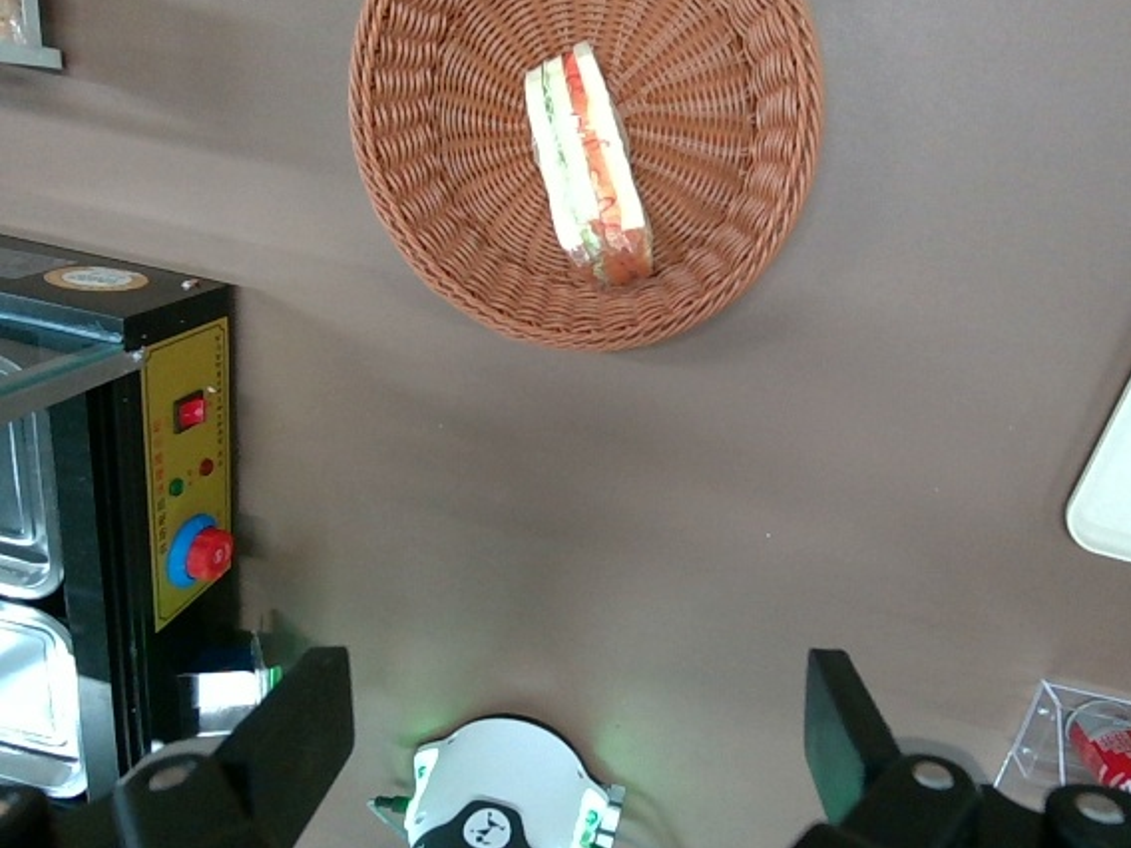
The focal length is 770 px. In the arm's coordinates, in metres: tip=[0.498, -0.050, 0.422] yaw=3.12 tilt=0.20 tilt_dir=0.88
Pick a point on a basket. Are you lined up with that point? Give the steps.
Basket: at (691, 12)
Where the gripper would land: (691, 314)
Gap right in the image ≈ -0.003 m
Gap up in the image ≈ 0.186 m
Image right, in the arm's axes = (cos(yaw), sin(yaw)) = (cos(3.12), sin(3.12)) = (-1.000, 0.022)
Image up, in the arm's axes = (-sin(yaw), cos(yaw)) = (-0.022, -1.000)
Move = gap right × image right + gap up × image up = -0.003 × (-1.000, 0.022) + 0.186 × (-0.022, -1.000) = (-0.001, -0.186) m
New position = tip + move = (0.498, -0.050) + (-0.001, -0.186) = (0.497, -0.236) m
Length of the move = √((-0.001)² + (-0.186)²) = 0.186 m
Lined up (within 0.02 m)? 0.186 ≥ 0.02, so no
